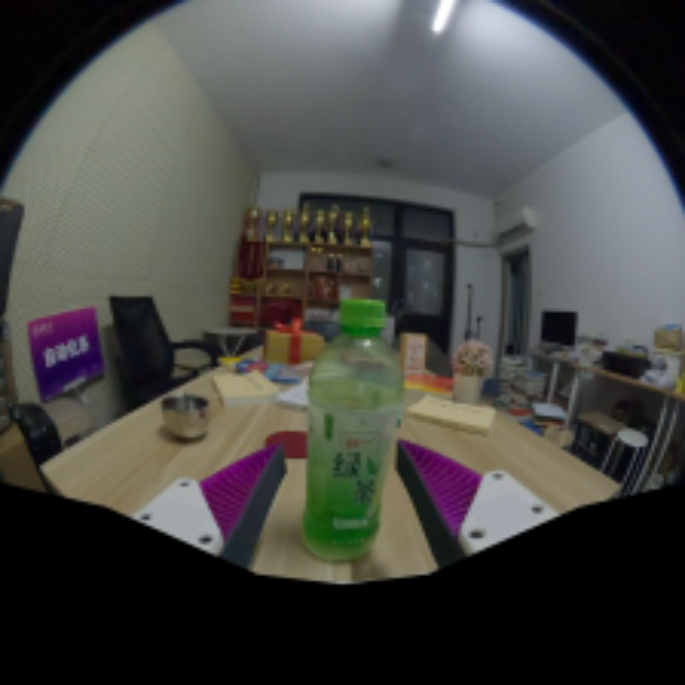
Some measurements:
What depth does the camera see the table located at (139, 454) at (centimetres)? Answer: 25.9
Could you tell me whether the green-capped plastic bottle located at (356, 429) would fit into a gap 5.8 cm wide? Answer: yep
Along the viewing direction, how far away is the green-capped plastic bottle located at (356, 429) (centimetres)? Answer: 13.0
